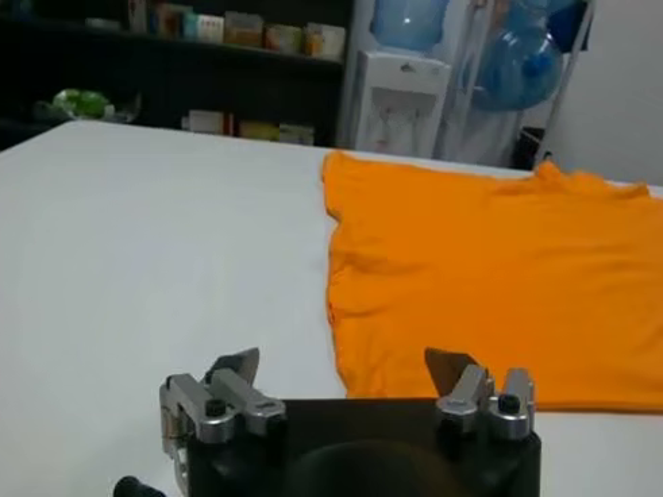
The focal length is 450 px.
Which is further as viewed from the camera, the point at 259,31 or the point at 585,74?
the point at 585,74

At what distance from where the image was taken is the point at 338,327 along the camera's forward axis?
286mm

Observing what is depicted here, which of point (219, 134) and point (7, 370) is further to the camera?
point (219, 134)

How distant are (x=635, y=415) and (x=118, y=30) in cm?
184.6

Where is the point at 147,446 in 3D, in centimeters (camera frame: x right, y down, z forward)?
(-8.3, 8.9, 19.6)

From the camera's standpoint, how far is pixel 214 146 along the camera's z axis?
61.1cm

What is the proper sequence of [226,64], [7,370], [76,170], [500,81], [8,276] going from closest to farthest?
[7,370], [8,276], [76,170], [500,81], [226,64]

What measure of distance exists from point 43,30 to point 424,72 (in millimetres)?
1497

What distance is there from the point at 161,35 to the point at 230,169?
1.392 m

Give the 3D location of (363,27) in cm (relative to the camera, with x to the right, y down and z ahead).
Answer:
(12.5, -85.4, 172.1)

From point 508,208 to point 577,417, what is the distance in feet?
1.083

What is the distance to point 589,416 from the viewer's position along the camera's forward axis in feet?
0.805

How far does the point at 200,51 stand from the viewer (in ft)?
5.893

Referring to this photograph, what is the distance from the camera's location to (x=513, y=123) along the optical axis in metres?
1.995

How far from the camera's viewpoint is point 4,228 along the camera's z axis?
1.140 feet

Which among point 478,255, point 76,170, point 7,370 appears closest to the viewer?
point 7,370

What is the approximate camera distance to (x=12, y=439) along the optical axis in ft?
0.622

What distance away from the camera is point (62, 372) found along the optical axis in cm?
22.7

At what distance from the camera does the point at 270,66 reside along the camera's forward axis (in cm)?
182.8

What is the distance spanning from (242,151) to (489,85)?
1.280 meters

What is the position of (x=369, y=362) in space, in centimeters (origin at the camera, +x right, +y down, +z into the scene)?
(2.2, 6.7, 26.2)

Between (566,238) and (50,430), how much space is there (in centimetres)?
47.5

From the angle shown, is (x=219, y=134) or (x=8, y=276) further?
(x=219, y=134)
